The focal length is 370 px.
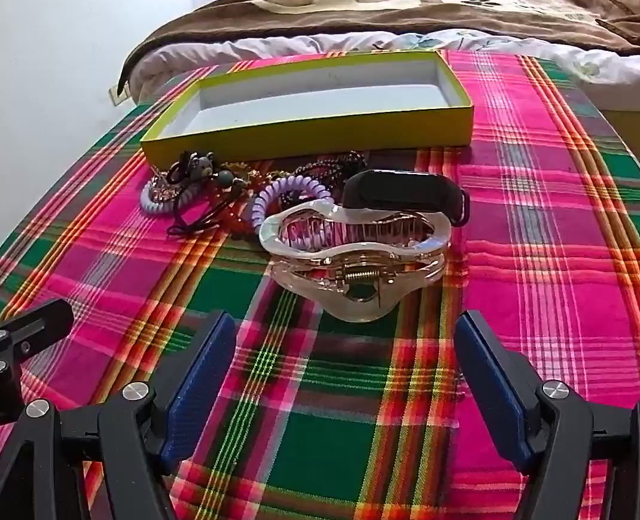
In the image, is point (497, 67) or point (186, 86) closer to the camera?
point (497, 67)

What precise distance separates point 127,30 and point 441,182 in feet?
6.162

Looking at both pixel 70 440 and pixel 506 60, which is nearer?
pixel 70 440

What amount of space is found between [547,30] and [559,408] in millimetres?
1012

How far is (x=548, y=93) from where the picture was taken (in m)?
0.312

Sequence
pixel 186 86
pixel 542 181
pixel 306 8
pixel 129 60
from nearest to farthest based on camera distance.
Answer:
pixel 542 181
pixel 186 86
pixel 129 60
pixel 306 8

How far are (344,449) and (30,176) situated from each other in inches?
60.08

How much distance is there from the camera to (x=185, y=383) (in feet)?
0.270

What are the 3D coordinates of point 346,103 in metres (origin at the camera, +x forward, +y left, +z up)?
(0.335, -0.024, 0.152)

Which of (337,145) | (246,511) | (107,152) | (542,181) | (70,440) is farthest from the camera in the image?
(107,152)

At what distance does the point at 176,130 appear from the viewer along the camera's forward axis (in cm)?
34.1

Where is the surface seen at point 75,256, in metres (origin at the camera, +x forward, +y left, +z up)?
(0.244, 0.193, -0.002)

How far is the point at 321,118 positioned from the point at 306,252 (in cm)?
13.4

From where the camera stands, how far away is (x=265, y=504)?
123 millimetres

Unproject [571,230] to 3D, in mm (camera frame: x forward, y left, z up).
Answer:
(188, -154, 15)

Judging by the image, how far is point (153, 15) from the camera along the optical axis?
1470mm

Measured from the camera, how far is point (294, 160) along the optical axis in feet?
0.928

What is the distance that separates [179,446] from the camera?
7.2cm

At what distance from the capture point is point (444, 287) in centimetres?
18.0

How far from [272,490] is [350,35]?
0.812 m

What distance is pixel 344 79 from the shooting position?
0.366m

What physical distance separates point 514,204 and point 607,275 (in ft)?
0.256

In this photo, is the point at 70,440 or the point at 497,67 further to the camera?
the point at 497,67
